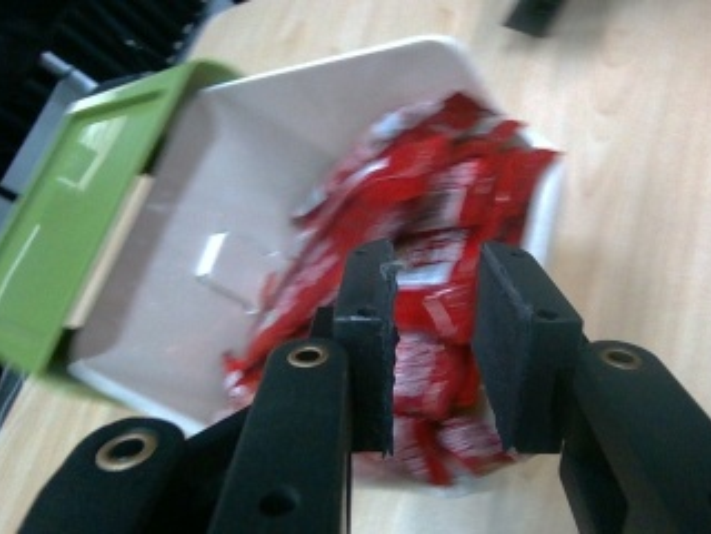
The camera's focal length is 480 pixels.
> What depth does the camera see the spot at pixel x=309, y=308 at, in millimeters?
Roughly 189 mm.
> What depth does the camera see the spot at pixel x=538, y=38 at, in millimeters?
Roughly 274 mm.
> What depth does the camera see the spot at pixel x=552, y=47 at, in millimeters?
Roughly 266 mm.
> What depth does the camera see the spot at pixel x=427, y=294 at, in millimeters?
Roughly 149 mm.
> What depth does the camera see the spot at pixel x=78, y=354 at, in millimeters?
Roughly 192 mm.
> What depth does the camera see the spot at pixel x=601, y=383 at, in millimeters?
Roughly 62 mm.
